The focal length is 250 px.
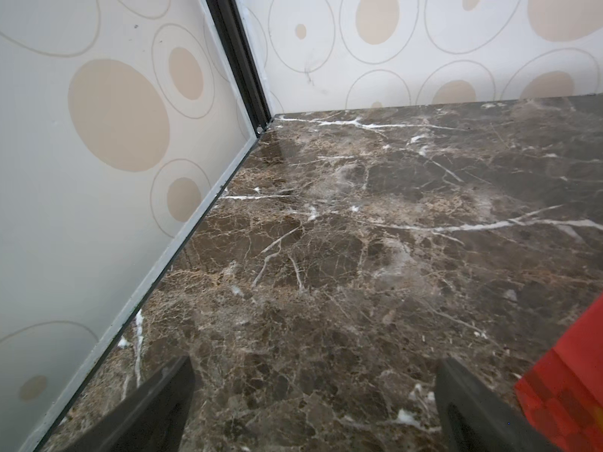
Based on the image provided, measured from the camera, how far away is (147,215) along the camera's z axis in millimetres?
313

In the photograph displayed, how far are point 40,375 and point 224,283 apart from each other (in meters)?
0.177

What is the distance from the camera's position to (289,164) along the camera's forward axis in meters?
0.329

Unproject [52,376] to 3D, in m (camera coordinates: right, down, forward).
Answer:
(-0.226, 0.129, 0.241)

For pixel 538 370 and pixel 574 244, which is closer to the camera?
pixel 538 370

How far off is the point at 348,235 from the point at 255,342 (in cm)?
11.4

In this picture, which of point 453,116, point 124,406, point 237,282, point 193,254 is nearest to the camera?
point 124,406

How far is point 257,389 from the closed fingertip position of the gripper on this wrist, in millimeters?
95

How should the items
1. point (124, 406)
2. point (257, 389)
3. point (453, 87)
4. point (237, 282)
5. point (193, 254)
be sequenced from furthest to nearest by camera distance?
point (453, 87)
point (193, 254)
point (237, 282)
point (257, 389)
point (124, 406)

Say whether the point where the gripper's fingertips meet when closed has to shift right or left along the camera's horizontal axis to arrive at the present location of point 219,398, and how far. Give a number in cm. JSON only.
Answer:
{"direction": "left", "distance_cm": 5.9}

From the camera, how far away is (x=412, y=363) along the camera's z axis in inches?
6.11

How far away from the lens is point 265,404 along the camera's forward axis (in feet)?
0.531

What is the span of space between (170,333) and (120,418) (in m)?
0.161

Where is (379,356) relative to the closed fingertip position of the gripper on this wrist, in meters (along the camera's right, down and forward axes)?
(0.046, 0.029, 0.067)

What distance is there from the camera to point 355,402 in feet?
0.492

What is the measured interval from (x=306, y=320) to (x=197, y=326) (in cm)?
9.1

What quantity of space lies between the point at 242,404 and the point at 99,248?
0.706 ft

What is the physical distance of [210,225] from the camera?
0.939 ft

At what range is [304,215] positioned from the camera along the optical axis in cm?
26.2

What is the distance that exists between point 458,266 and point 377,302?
68 millimetres

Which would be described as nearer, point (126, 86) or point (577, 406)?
point (577, 406)

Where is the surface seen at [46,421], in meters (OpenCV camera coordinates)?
(-0.225, 0.162, 0.235)

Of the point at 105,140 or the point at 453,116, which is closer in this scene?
the point at 105,140

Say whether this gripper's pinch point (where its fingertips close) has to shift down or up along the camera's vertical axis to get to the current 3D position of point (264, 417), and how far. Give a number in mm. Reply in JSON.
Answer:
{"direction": "down", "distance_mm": 60}

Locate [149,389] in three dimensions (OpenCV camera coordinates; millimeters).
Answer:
(-44, 45, 76)

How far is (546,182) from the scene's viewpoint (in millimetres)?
216

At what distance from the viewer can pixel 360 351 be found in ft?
0.548
